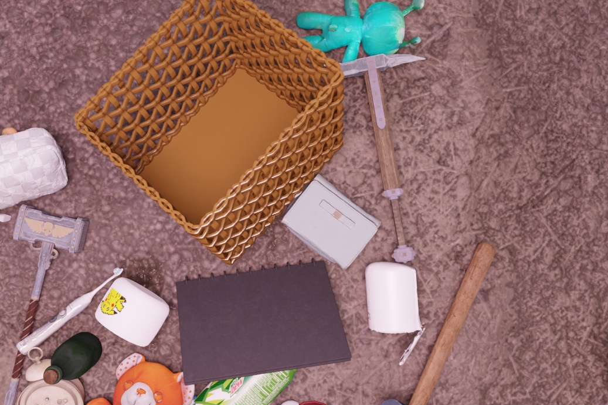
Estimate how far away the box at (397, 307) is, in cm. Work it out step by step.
Opposite edges: (387, 261), (401, 365)
Real span ~ 15.6 cm
Span in pixels = sqrt((401 - 387)**2 + (365 - 261)**2) = 105 px
Focal length ~ 540 px
Depth = focal length * real span / span in pixels = 540 * 15.6 / 105 = 80.2 cm
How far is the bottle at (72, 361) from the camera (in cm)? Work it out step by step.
Opposite edges: (44, 380), (98, 338)
Real span ~ 9.5 cm
Span in pixels = sqrt((98 - 44)**2 + (380 - 338)**2) = 68 px
Depth = focal length * real span / span in pixels = 540 * 9.5 / 68 = 75.4 cm
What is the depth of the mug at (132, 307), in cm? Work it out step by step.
Opposite edges: (104, 295), (160, 330)
Real span ~ 9.6 cm
Span in pixels = sqrt((160 - 104)**2 + (330 - 295)**2) = 66 px
Depth = focal length * real span / span in pixels = 540 * 9.6 / 66 = 78.5 cm
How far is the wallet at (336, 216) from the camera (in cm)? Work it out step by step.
Opposite edges: (296, 197), (363, 249)
Real span ~ 13.0 cm
Span in pixels = sqrt((363 - 296)**2 + (249 - 197)**2) = 85 px
Depth = focal length * real span / span in pixels = 540 * 13.0 / 85 = 82.6 cm
